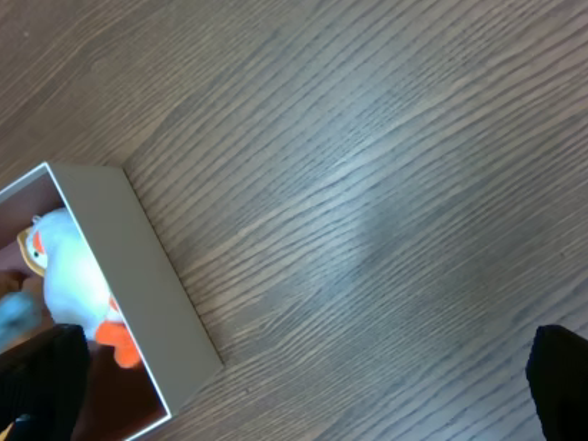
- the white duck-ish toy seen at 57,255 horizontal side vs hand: left
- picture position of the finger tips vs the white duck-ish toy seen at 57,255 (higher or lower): lower
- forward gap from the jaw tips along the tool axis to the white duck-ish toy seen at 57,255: 8.4 inches
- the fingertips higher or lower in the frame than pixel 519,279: lower
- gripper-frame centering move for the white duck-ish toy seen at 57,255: 7.1 inches to the left and 4.7 inches down
